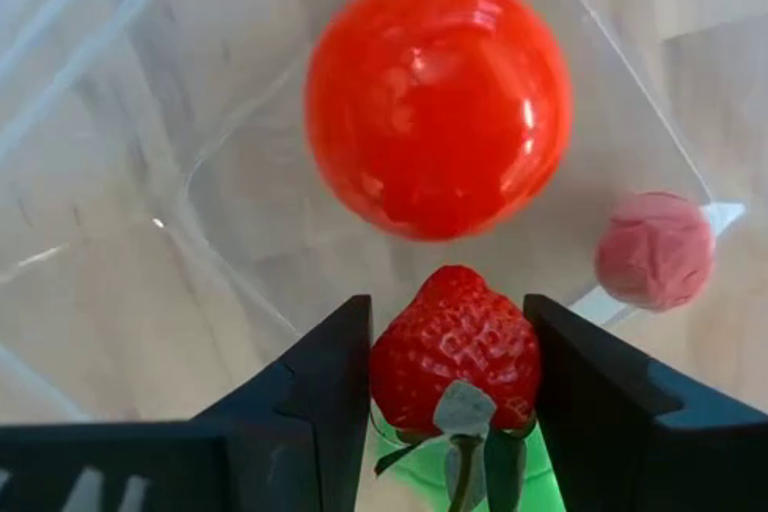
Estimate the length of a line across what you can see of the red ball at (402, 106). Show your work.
Physical span: about 5.2 cm
Opposite edges: (307, 106), (572, 106)
Span in pixels = 572 - 307 = 265 px
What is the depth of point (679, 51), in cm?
12.9
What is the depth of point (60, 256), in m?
0.137
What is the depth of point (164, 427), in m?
0.036
